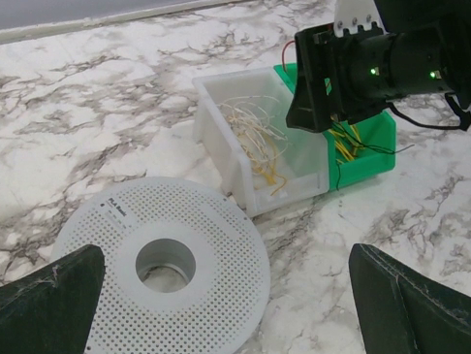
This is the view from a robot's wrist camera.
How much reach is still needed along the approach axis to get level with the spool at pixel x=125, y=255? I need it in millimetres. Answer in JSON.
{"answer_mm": 126}
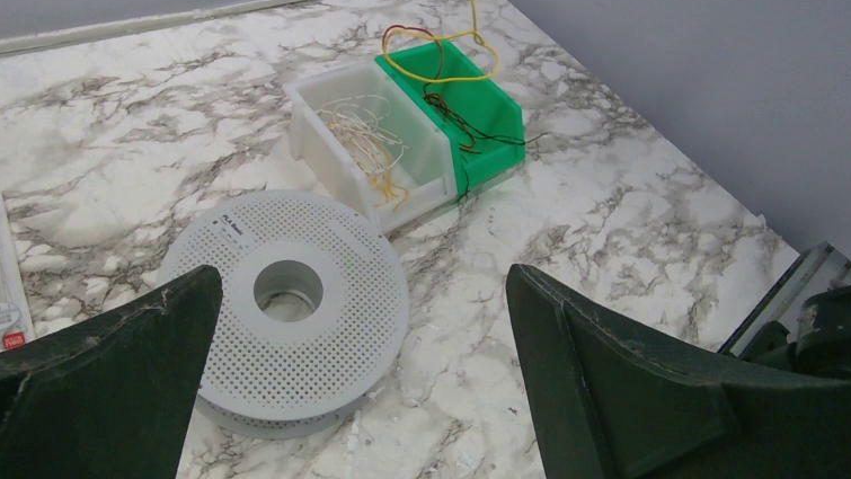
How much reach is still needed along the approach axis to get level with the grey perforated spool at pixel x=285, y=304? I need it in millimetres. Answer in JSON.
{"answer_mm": 146}
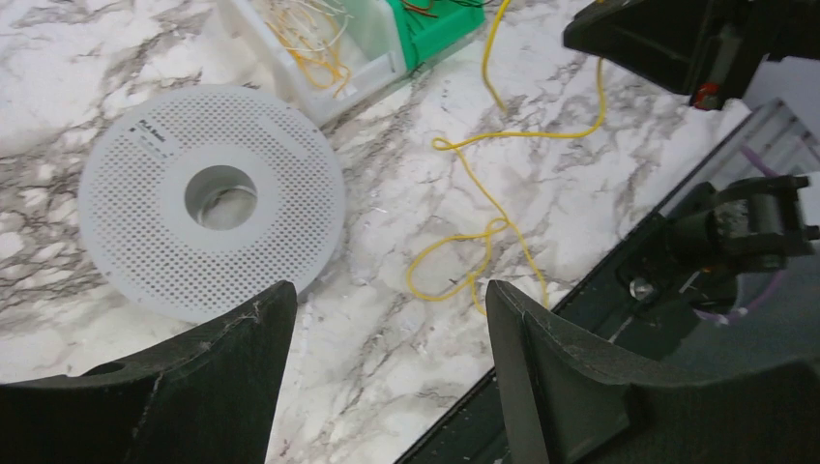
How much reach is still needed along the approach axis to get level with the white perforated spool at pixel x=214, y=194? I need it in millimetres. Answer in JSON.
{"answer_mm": 200}
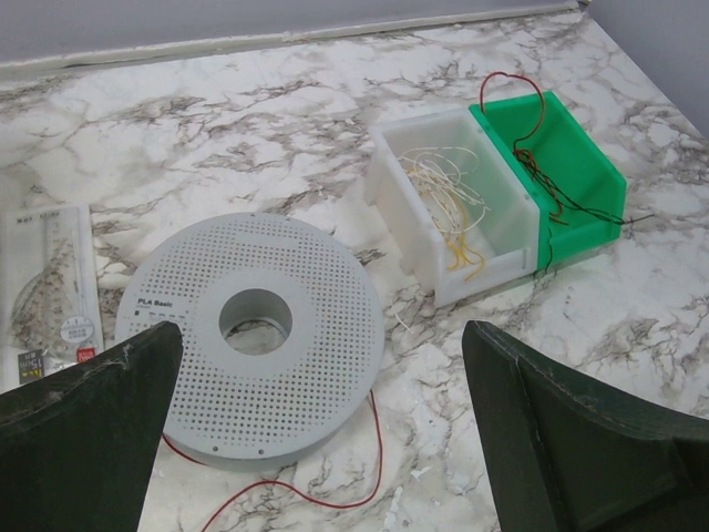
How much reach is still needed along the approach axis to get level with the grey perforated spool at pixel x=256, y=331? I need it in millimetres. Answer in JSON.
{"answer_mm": 154}
